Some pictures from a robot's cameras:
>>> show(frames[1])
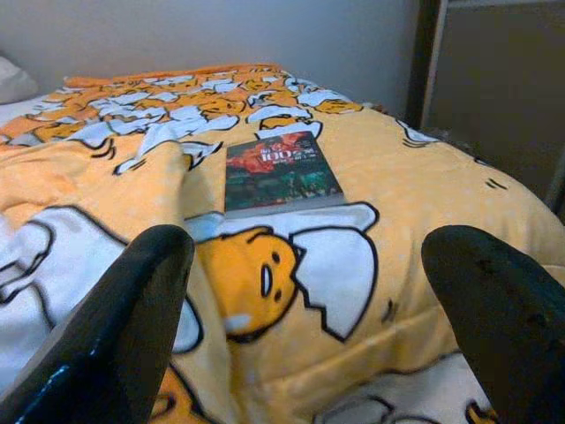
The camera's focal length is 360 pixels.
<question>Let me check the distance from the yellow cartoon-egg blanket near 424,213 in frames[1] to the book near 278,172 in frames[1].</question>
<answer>Approximately 191mm</answer>
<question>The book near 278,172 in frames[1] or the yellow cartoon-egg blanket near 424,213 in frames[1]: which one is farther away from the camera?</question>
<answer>The book</answer>
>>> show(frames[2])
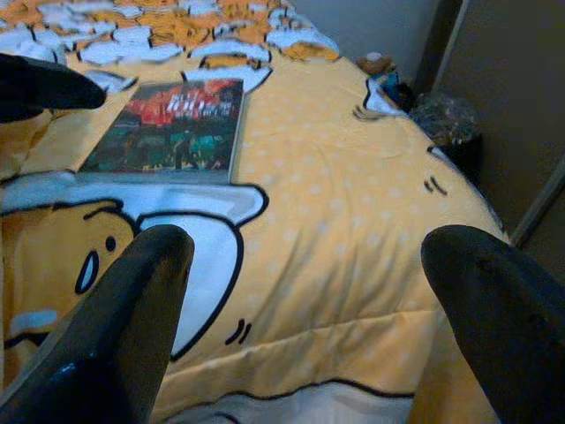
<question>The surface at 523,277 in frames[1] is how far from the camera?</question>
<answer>Approximately 70mm</answer>
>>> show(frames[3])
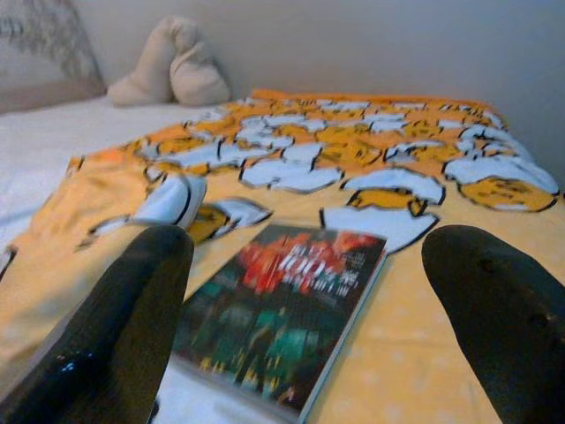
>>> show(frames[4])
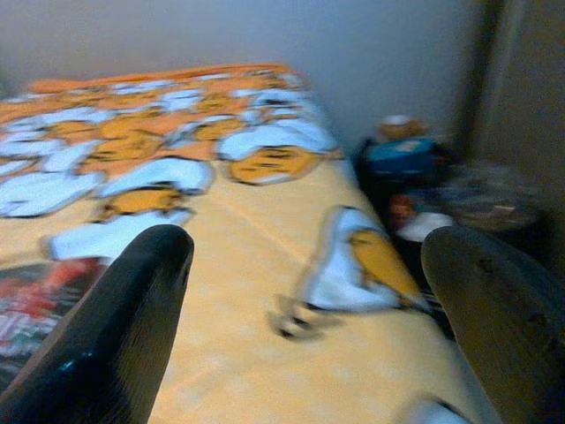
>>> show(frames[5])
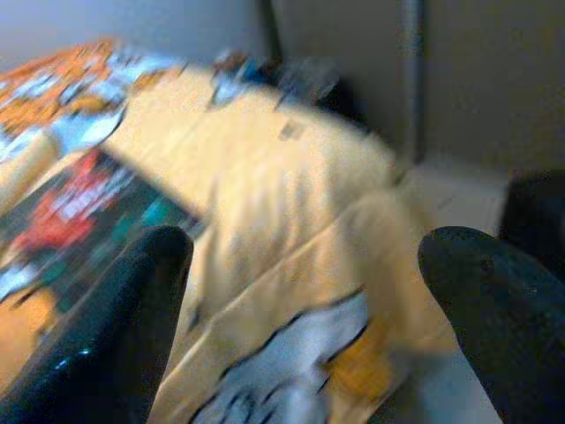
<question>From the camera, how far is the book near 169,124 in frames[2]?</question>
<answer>Approximately 397mm</answer>
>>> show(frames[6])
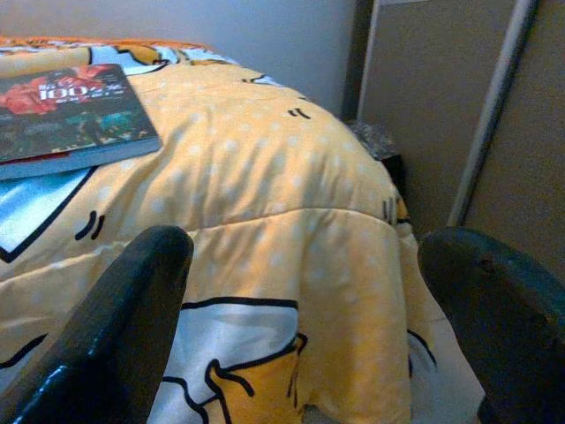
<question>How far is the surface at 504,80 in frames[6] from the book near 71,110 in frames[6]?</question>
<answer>Approximately 1019mm</answer>
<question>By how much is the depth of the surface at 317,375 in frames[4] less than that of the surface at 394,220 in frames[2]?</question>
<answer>98mm</answer>
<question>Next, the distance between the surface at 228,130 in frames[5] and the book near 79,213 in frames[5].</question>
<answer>Approximately 177mm</answer>
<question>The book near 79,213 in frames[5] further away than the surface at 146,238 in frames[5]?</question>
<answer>Yes</answer>
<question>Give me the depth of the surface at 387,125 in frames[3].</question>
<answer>Approximately 904mm</answer>
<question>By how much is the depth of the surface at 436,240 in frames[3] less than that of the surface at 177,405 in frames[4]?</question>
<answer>120mm</answer>
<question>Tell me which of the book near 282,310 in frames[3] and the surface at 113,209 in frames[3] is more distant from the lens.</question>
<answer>The surface at 113,209 in frames[3]</answer>
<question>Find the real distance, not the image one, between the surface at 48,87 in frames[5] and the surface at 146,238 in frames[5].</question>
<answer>Approximately 834mm</answer>
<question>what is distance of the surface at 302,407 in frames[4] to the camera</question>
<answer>Approximately 211mm</answer>
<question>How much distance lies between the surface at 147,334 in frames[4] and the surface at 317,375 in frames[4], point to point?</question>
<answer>Approximately 185mm</answer>
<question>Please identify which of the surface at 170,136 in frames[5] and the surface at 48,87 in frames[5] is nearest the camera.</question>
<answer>The surface at 170,136 in frames[5]</answer>
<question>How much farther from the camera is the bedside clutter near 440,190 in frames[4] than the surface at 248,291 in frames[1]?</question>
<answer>625mm</answer>
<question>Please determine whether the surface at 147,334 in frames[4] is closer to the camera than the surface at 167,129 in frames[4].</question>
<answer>Yes</answer>
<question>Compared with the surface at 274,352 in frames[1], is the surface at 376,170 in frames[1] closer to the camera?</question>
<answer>No</answer>
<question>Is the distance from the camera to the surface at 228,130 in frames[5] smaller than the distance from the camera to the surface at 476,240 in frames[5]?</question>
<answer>No</answer>
